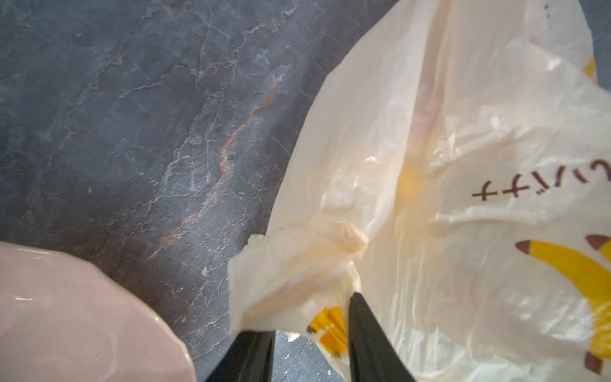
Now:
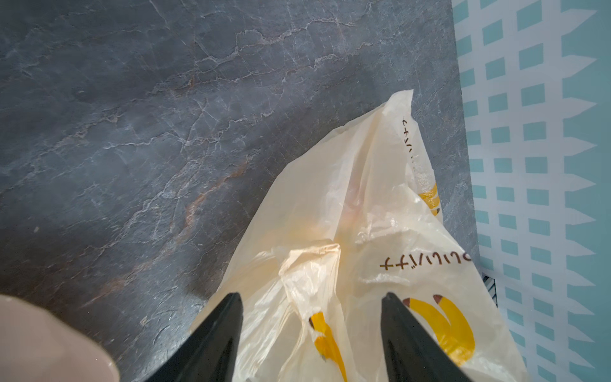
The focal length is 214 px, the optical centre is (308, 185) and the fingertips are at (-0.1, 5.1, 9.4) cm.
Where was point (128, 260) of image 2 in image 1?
[175, 214]
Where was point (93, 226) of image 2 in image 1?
[134, 183]
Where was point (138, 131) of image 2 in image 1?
[146, 70]
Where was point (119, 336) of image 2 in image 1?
[187, 285]
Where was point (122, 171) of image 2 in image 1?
[144, 120]
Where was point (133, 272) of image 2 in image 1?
[182, 226]
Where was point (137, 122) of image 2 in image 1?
[142, 59]
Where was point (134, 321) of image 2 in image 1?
[196, 272]
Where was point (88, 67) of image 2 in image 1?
[76, 2]
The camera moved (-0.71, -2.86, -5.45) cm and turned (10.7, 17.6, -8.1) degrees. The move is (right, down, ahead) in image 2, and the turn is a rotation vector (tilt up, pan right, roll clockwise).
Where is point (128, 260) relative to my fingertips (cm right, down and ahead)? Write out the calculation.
In image 1: (175, 214)
Lens distortion: small
Corrected for the turn = (175, 214) rotated by (-10.7, -17.6, 8.1) degrees = (40, 240)
Parallax in x = 40 - 128 = -88 px
Pixels from centre = 40 - 308 = -268 px
Depth = (focal length * move right - pixels from centre * move ahead) / parallax = (214 * (-0.71) - (-268) * (-5.45)) / (-88) = (-151.94 - 1460.6) / (-88) = -1612.54 / (-88) = 18.3 cm
Right of the camera ≈ -15.5 cm
Down from the camera ≈ 6.0 cm
Offset = (right, down, depth) - fingertips = (-15.5, 6.0, 18.3) - (-0.1, 5.1, 9.4) = (-15.4, 0.9, 8.9) cm
Between the fingers? no
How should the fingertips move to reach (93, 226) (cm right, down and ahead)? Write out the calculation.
In image 1: (134, 183)
Lens distortion: small
Corrected for the turn = (134, 183) rotated by (-10.7, -17.6, 8.1) degrees = (-19, 190)
Parallax in x = -19 - 93 = -112 px
Pixels from centre = -19 - 308 = -327 px
Depth = (focal length * move right - pixels from centre * move ahead) / parallax = (214 * (-0.71) - (-327) * (-5.45)) / (-112) = (-151.94 - 1782.15) / (-112) = -1934.09 / (-112) = 17.3 cm
Right of the camera ≈ -17.5 cm
Down from the camera ≈ 3.1 cm
Offset = (right, down, depth) - fingertips = (-17.5, 3.1, 17.3) - (-0.1, 5.1, 9.4) = (-17.4, -2.0, 7.9) cm
Between the fingers? no
